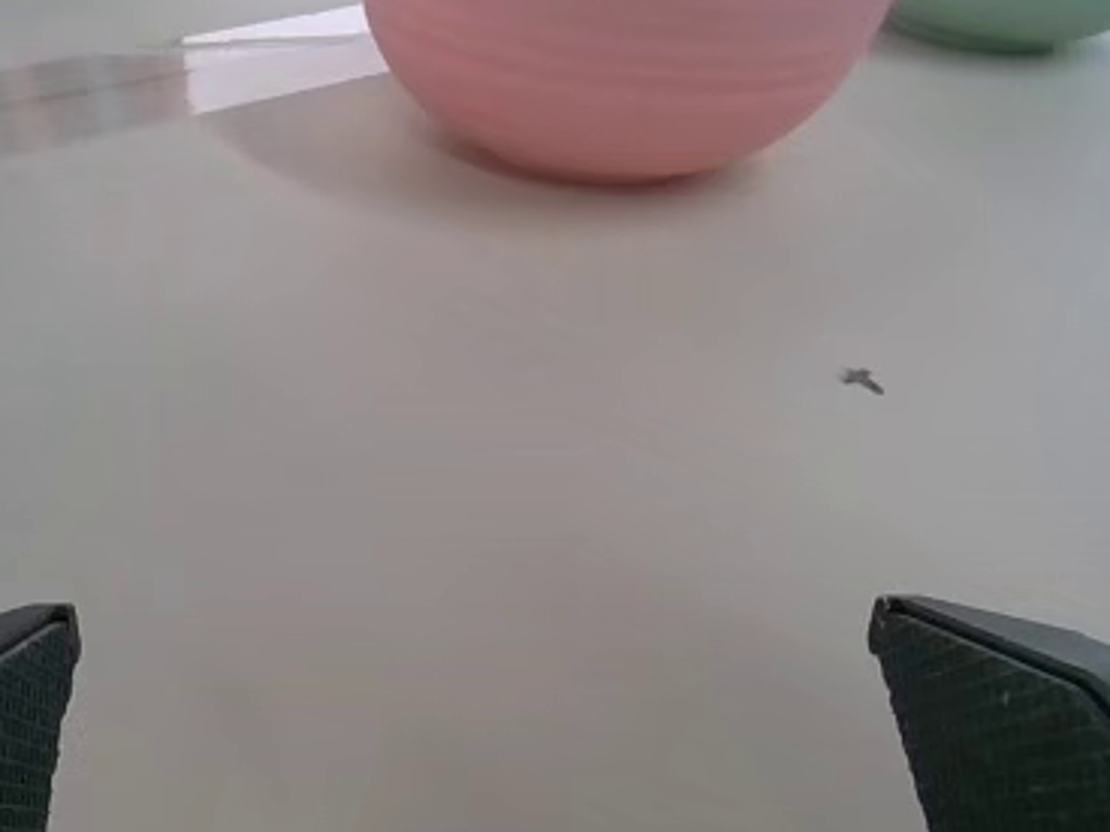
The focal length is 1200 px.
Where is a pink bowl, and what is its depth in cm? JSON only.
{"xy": [601, 19], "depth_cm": 24.8}
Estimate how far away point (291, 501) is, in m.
0.19
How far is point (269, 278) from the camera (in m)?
0.26
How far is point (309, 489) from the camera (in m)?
0.20
